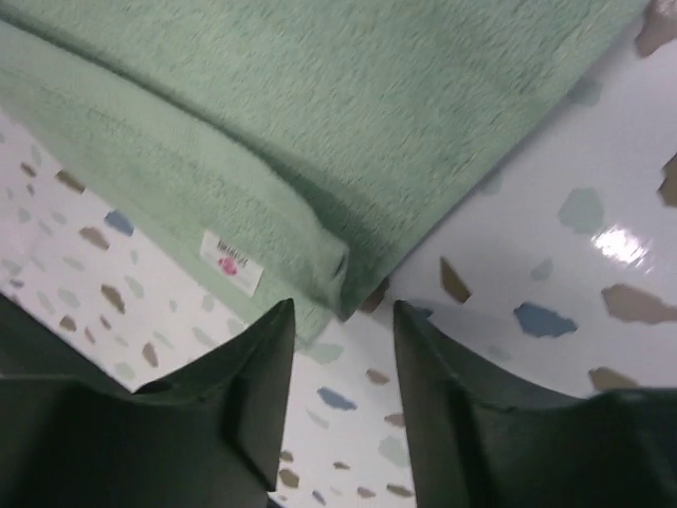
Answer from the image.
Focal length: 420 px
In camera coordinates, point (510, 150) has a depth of 4 inches.
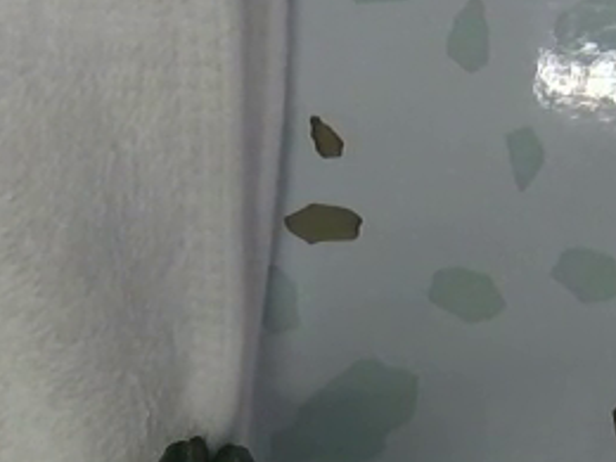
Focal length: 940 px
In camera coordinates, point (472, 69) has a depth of 5 inches.
